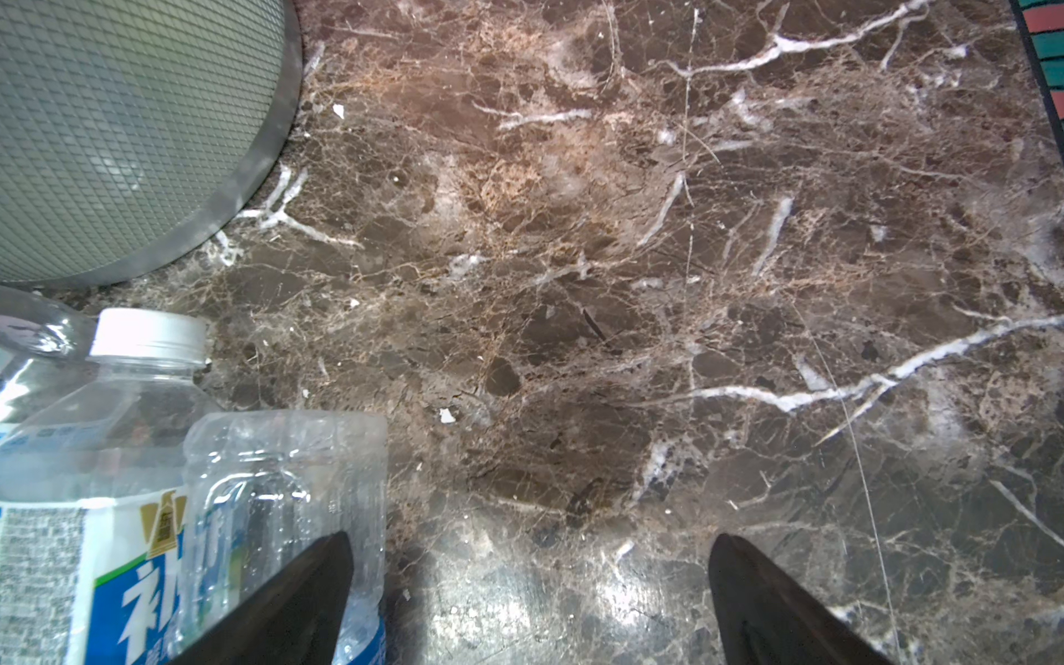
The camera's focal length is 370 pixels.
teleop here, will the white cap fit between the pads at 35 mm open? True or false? true
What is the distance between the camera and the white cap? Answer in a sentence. The z-distance from the camera to the white cap is 135 mm.
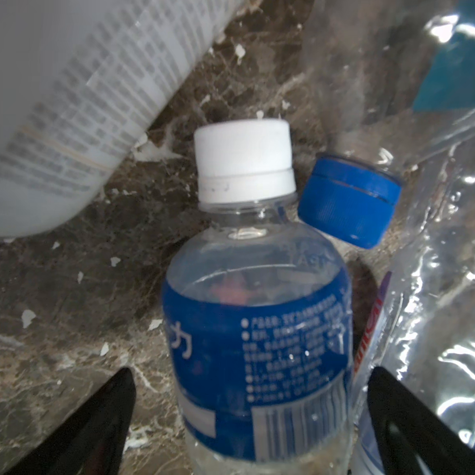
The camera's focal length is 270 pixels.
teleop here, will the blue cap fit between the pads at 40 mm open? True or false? true
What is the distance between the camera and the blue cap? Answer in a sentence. The z-distance from the camera to the blue cap is 81 mm.
